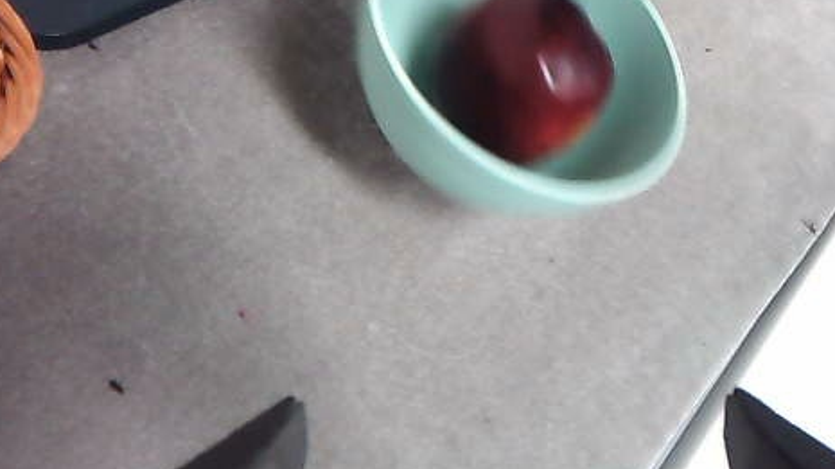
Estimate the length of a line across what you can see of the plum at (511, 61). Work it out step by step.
Real size: about 6.3 cm
Opposite edges: (463, 13), (583, 133)
Apparent size = sqrt((583 - 463)^2 + (133 - 13)^2) = 170 px
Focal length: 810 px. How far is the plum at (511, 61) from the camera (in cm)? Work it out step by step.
Distance = focal length * real size / apparent size = 810 * 6.3 / 170 = 30.0 cm
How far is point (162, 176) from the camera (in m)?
0.28
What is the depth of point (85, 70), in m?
0.28
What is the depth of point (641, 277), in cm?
35.6
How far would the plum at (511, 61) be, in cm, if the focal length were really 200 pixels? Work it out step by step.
Distance = focal length * real size / apparent size = 200 * 6.3 / 170 = 7.4 cm
